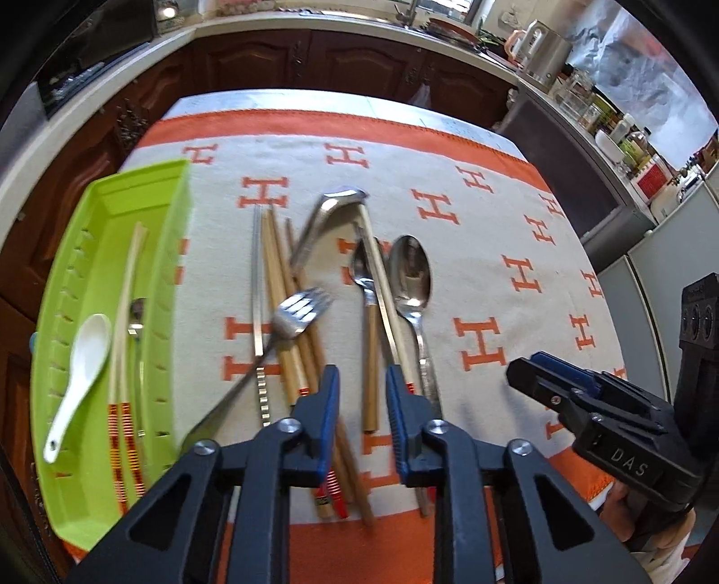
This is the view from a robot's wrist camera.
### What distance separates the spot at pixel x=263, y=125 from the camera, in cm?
28.8 centimetres

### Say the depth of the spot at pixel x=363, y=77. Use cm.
66.0 centimetres

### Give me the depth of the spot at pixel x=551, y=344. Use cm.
23.5 centimetres

